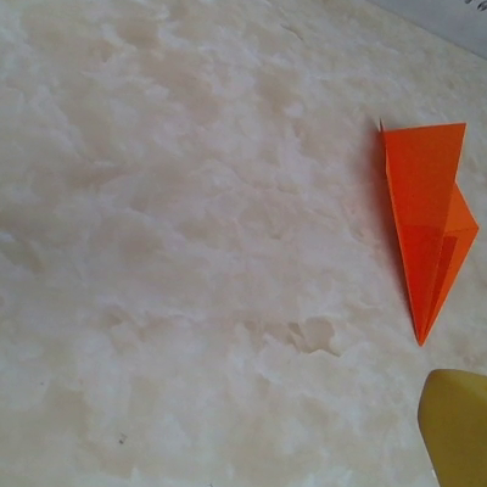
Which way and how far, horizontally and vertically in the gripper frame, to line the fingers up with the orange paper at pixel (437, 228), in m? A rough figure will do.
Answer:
right 0.21 meters and down 0.11 meters
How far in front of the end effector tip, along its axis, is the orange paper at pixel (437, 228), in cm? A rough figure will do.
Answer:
28 centimeters
